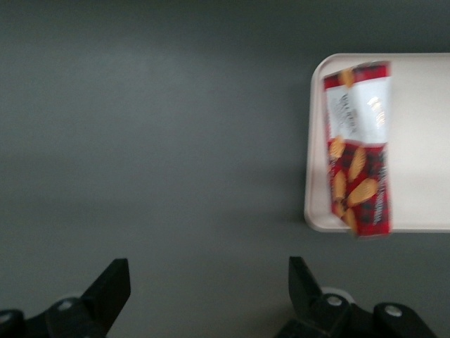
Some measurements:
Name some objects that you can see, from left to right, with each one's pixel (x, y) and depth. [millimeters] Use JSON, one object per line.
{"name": "red snack packet", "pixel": [358, 98], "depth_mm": 312}
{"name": "white tray", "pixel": [418, 160], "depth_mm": 420}

